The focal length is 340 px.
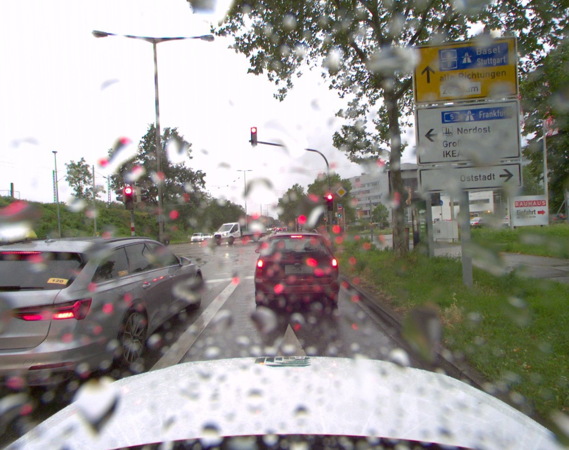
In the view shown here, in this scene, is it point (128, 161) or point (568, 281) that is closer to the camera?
point (568, 281)

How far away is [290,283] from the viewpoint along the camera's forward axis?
6156mm

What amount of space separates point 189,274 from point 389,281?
14.5 ft

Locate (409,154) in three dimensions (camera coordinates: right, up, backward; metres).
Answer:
(2.56, 1.44, -7.04)

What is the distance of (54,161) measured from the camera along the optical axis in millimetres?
34733

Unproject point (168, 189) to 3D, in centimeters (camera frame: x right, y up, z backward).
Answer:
(-2077, 625, -6043)

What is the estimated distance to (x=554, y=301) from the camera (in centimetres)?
529

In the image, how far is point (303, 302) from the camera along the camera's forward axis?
616cm

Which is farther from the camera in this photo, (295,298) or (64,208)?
(64,208)

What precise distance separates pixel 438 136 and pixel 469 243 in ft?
48.3

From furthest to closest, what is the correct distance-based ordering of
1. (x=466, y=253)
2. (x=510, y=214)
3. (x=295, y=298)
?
(x=510, y=214) → (x=466, y=253) → (x=295, y=298)

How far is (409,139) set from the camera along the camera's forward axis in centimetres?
699

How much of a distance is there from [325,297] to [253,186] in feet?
8.09

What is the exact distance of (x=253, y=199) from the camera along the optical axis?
20.3 feet

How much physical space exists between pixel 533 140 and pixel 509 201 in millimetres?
19748

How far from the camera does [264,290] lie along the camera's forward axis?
20.2ft

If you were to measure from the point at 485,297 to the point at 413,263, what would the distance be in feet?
14.0

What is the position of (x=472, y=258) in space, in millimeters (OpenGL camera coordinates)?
(7070, -1246, -12920)

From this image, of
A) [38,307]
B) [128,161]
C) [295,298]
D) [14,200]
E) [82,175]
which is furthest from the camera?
[128,161]

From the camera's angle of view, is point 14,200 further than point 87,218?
No

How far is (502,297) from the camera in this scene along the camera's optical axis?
6085 millimetres

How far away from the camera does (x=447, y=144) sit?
6.83m

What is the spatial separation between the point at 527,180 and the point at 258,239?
17.1 ft
